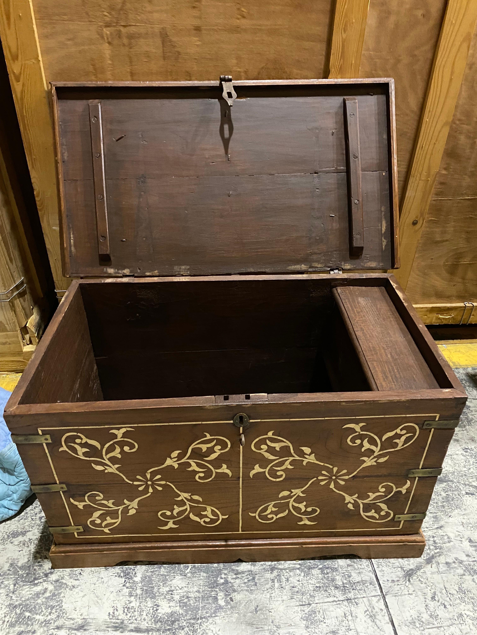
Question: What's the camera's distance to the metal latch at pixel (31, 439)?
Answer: From the lens, the metal latch at pixel (31, 439) is about 1.14 metres away.

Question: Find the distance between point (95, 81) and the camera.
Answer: The camera depth at point (95, 81) is 1.43 metres.

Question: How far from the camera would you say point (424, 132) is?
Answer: The estimated depth of point (424, 132) from the camera is 1.62 metres.

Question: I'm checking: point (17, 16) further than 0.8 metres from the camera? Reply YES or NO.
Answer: YES

